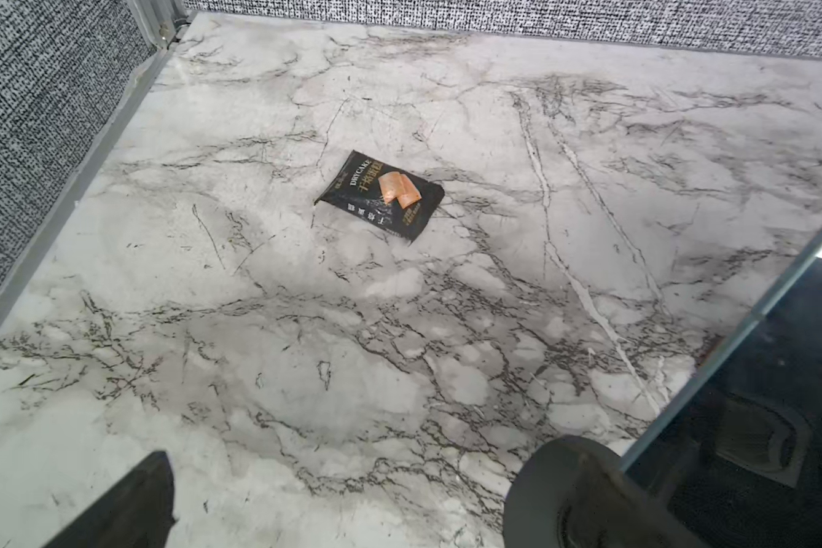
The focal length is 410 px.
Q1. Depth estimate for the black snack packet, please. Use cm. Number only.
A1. 28.4

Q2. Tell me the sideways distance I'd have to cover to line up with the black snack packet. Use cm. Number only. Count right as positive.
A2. -0.7

